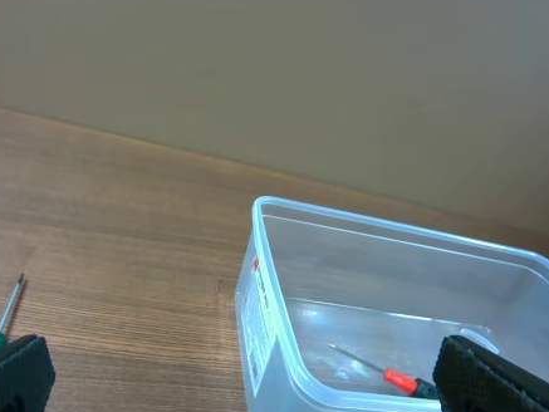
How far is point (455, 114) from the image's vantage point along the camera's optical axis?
649 mm

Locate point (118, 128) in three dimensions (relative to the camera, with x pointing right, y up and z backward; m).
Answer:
(-0.223, 0.111, -0.571)

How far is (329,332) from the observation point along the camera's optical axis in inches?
14.49

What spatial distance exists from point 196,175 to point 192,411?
0.339 metres

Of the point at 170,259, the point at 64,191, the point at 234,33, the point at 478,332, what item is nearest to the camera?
the point at 170,259

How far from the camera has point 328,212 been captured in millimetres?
353

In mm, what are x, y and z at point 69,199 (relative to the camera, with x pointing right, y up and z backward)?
(-211, 7, -406)

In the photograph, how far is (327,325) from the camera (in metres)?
0.375

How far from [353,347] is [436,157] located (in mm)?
429

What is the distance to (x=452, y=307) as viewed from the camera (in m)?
0.431

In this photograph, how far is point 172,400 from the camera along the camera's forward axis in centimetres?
26.0

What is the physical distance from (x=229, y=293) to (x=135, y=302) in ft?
0.279

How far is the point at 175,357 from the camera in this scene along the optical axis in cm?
28.9

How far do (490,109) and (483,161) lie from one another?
90mm

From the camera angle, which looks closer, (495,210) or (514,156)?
(514,156)

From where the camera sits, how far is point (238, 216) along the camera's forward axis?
0.489m

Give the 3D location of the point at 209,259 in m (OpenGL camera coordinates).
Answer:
(-0.065, -0.053, -0.398)

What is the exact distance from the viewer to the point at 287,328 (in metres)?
0.215

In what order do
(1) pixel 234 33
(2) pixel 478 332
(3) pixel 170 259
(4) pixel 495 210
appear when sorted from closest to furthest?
1. (3) pixel 170 259
2. (2) pixel 478 332
3. (1) pixel 234 33
4. (4) pixel 495 210

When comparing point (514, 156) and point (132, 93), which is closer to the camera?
point (132, 93)

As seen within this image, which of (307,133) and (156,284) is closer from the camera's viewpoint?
(156,284)

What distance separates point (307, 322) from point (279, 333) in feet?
0.540

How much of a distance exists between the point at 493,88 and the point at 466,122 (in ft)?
0.194
